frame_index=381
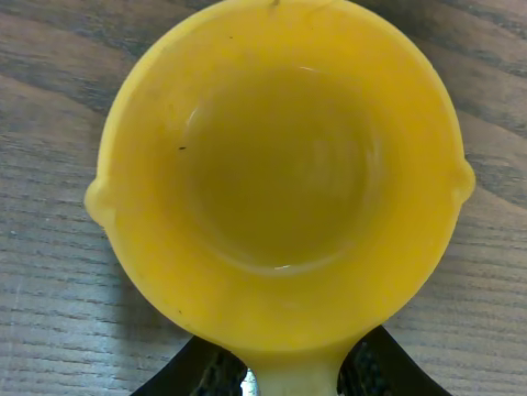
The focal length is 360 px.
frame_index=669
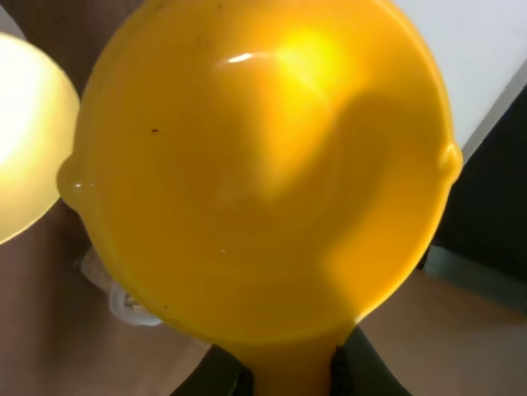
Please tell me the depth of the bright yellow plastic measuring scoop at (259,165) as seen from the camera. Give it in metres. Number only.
0.086
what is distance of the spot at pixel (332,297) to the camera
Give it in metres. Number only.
0.080
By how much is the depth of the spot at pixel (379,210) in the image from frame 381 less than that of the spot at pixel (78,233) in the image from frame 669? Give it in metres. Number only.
0.312
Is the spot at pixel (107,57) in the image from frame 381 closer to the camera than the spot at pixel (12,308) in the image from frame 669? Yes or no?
yes
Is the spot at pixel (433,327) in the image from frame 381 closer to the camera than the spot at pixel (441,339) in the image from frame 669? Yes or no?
yes
